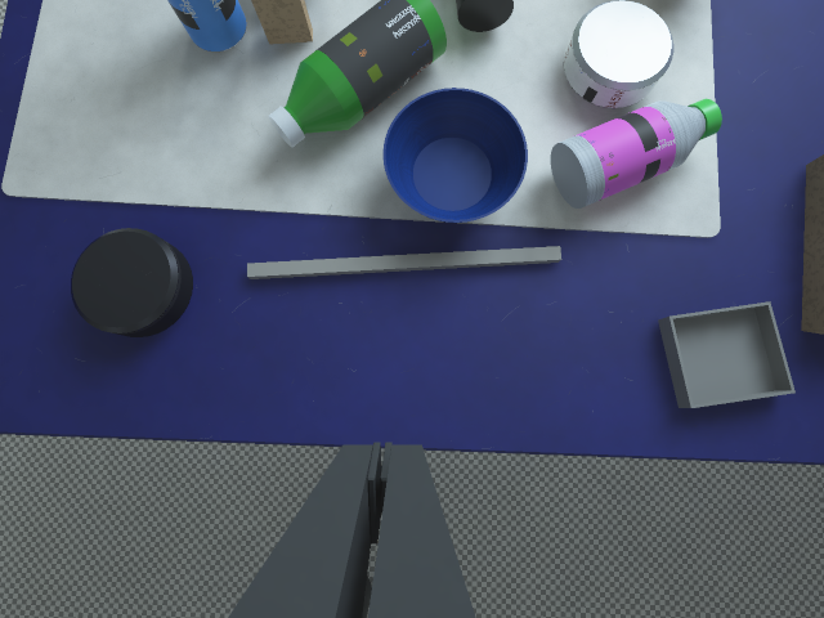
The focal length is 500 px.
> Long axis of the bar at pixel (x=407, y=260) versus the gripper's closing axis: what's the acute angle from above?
about 3 degrees
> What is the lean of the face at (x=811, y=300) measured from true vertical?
about 0 degrees
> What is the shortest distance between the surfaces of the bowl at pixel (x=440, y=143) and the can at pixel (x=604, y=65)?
about 80mm
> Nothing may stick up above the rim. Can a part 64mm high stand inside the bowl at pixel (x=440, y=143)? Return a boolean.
false
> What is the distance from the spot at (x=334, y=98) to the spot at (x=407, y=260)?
about 139mm
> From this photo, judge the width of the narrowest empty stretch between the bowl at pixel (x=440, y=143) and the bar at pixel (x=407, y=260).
about 28mm
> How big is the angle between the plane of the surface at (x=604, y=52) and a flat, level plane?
about 0 degrees
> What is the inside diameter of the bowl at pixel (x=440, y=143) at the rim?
about 110mm
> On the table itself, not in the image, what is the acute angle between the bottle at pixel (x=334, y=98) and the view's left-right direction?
about 41 degrees
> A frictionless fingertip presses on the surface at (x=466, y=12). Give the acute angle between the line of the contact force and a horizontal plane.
about 0 degrees
